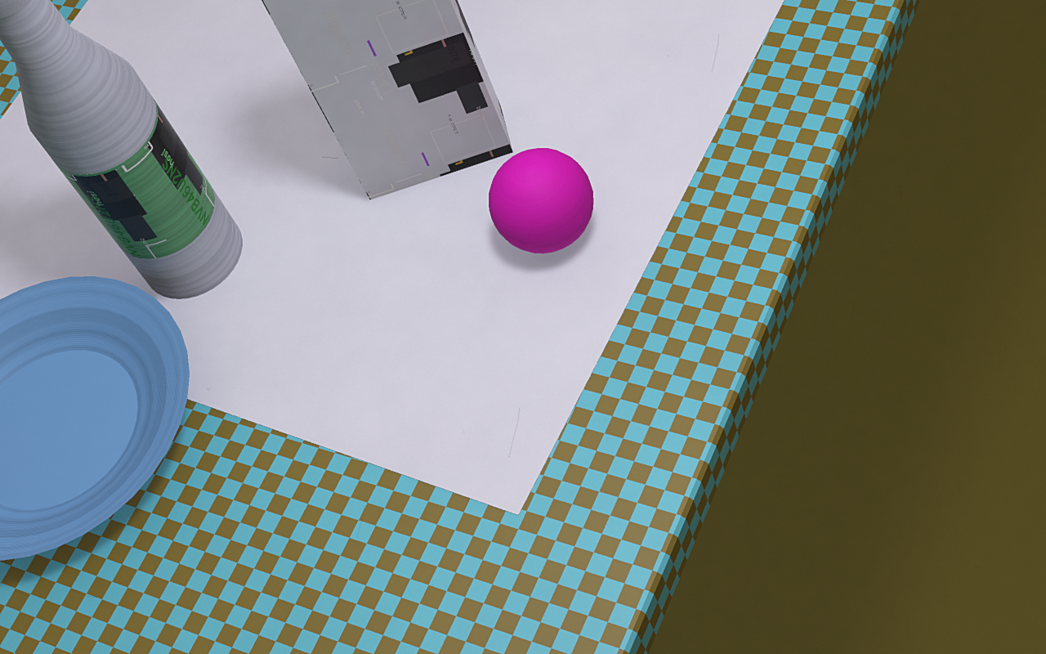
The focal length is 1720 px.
(1) Along the viewing direction, how far away is the ball seen at [541, 200]?
Solution: ~868 millimetres
(2) What distance is the spot at [641, 512] from the camera at?
Solution: ~814 millimetres
(3) How far do you reckon the spot at [201, 638] is from the ball seen at [541, 200]?
Solution: ~274 millimetres
(4) What's the camera's distance to the spot at [201, 638]?
Solution: ~838 millimetres
(5) Give the 3D distance separating the spot at [641, 512] and the spot at [931, 6].
Solution: ~1322 millimetres
(6) Next: depth of the spot at [931, 6] minus depth of the spot at [183, 237].
Solution: ~1063 millimetres
(7) Depth check: which is nearer the camera, the spot at [319, 25] or the spot at [798, 457]?
Solution: the spot at [319, 25]
